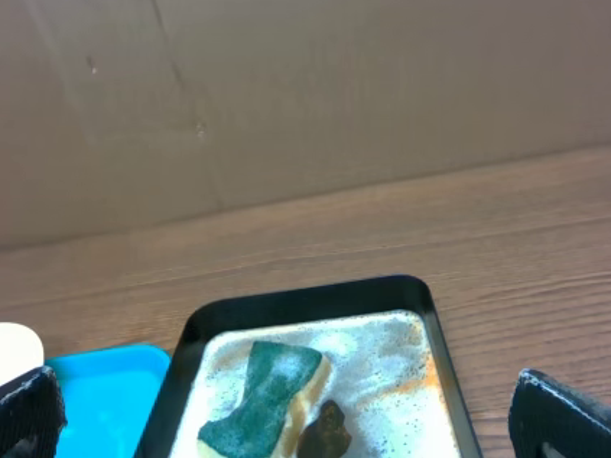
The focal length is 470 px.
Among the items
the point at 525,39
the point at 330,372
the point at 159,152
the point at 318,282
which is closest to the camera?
the point at 330,372

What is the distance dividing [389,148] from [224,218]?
0.765 feet

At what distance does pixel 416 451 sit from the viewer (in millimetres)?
263

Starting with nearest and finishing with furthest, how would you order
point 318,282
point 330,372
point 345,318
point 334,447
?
point 334,447
point 330,372
point 345,318
point 318,282

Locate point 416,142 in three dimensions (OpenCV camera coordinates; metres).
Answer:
(0.138, -0.108, 0.589)

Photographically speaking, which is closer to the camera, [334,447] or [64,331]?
[334,447]

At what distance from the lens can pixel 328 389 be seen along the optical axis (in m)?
0.309

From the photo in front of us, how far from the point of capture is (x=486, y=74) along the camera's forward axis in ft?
1.789

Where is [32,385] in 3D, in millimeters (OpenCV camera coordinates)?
(-50, 29, 84)

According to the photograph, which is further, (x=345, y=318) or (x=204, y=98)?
(x=204, y=98)

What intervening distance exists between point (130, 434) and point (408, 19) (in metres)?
0.484

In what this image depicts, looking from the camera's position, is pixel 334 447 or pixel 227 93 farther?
pixel 227 93

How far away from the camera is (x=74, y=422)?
0.345 m

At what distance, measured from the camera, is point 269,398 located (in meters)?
0.288

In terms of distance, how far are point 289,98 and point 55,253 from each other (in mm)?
396

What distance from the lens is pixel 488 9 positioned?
51.1 centimetres

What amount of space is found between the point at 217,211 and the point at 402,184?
252mm

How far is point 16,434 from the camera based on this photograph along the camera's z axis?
7.8cm

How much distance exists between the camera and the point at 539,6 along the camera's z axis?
508 millimetres

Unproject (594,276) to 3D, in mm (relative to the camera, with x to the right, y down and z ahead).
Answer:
(226, 37, 376)

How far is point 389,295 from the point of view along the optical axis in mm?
367

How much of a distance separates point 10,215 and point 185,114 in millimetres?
325

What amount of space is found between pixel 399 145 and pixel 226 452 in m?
0.434
